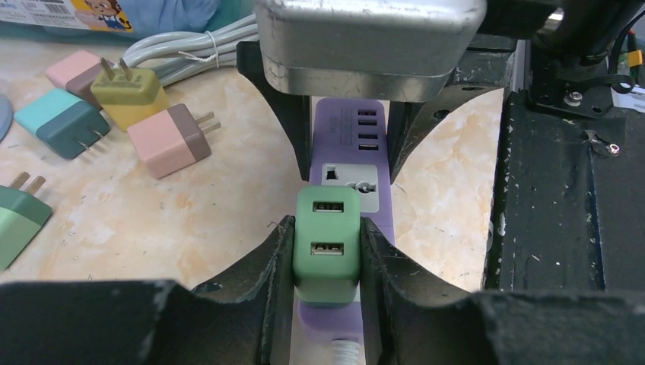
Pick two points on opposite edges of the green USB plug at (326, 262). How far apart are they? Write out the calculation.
Physical size ≈ 5.2 cm
Opposite edges: (326, 185), (326, 306)
Apparent size = 306 - 185 = 121 px
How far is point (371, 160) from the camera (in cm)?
20.0
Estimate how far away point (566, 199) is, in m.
0.238
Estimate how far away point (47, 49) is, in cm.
32.1
